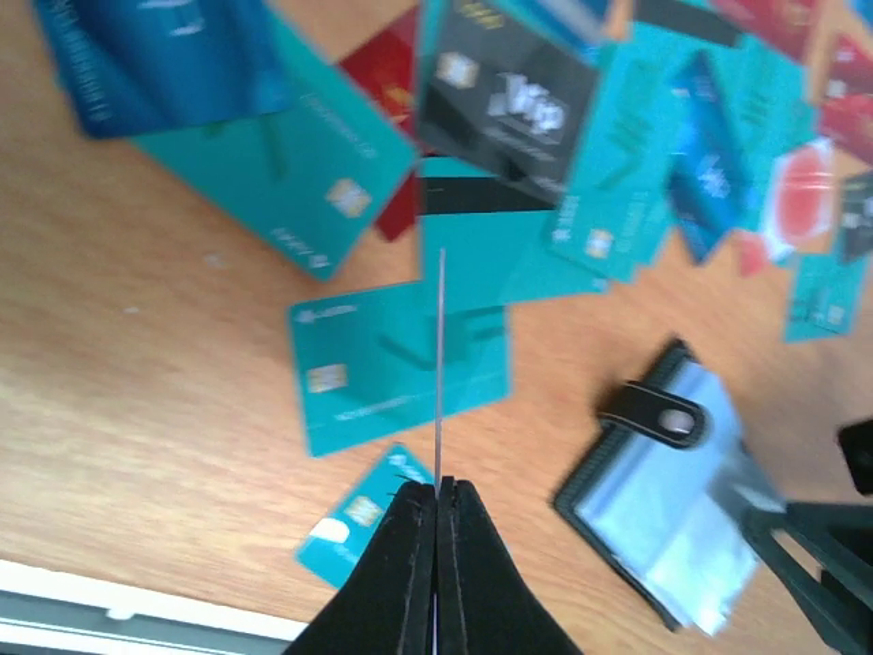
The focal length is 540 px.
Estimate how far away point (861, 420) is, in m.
0.310
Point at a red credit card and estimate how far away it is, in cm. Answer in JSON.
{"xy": [780, 21], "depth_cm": 25.8}
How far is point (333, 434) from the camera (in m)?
0.181
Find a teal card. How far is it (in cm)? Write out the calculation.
Location: (334, 545)
Opposite edges: (313, 572), (415, 457)
Size in pixels = √((415 − 313)² + (572 − 457)²) = 154 px
True size ≈ 5.4 cm
Depth = focal length × true size ÷ size in pixels = 540 × 5.4 ÷ 154 = 18.9 cm
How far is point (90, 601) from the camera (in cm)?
15.3
